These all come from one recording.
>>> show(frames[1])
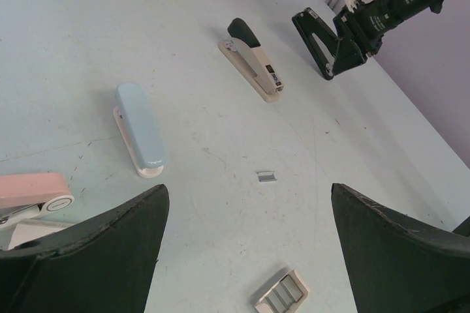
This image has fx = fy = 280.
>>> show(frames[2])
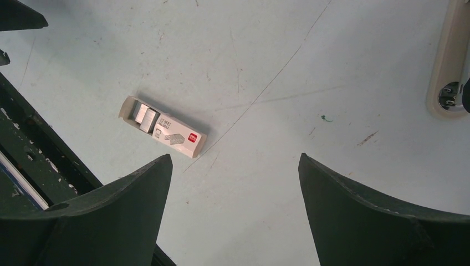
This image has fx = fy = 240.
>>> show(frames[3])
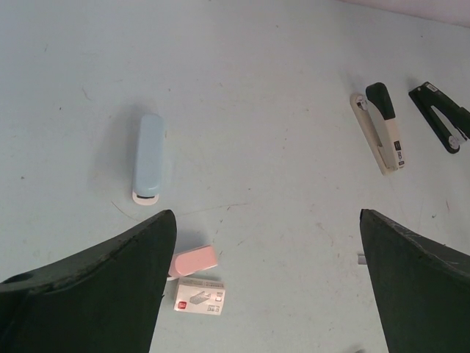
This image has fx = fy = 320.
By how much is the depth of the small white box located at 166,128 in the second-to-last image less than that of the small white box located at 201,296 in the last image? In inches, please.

3.8 inches.

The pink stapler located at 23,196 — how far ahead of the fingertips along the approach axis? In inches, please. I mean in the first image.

1.5 inches.

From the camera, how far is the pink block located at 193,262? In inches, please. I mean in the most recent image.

13.3 inches.

